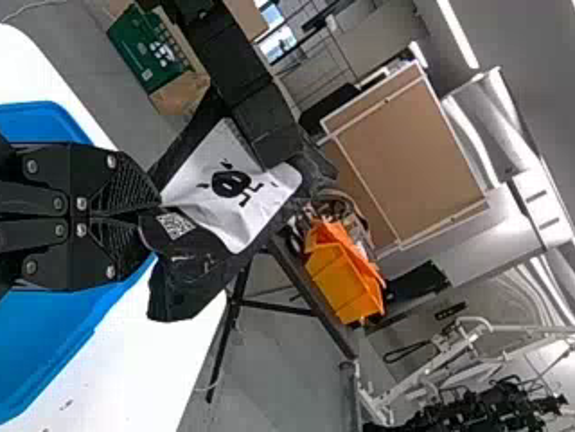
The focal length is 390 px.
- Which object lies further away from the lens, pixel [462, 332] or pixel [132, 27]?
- Pixel [462, 332]
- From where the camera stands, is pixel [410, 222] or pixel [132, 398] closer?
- Pixel [132, 398]
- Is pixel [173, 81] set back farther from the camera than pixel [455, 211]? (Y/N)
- N
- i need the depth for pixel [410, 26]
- 5.11 m
